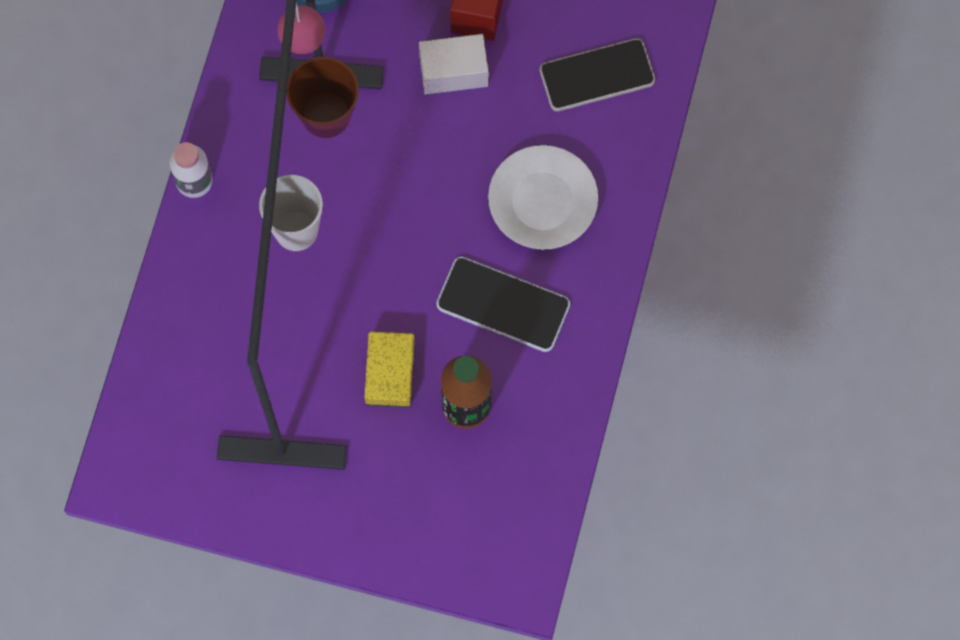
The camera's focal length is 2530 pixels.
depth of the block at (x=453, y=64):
3.26 m
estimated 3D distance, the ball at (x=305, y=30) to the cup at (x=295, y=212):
0.22 m
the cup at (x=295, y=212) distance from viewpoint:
2.91 m
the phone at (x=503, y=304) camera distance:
3.22 m
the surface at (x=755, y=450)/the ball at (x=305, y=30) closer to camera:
The ball at (x=305, y=30)
